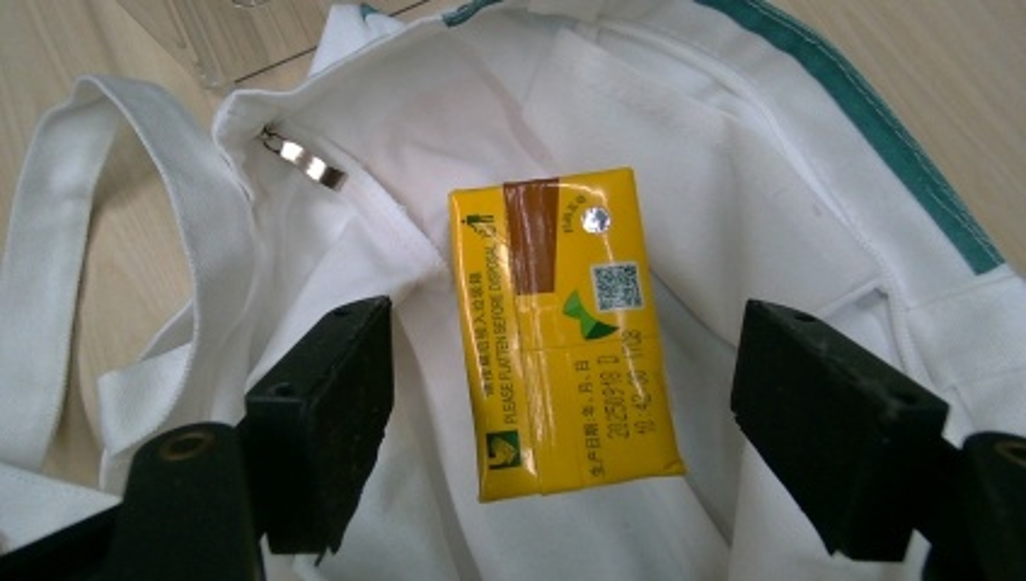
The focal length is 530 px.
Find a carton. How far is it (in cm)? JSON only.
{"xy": [562, 328], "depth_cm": 10.4}
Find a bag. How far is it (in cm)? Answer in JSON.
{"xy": [748, 146], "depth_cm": 17.8}
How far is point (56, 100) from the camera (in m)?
0.24
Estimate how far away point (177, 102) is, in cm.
18.7
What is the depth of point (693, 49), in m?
0.19
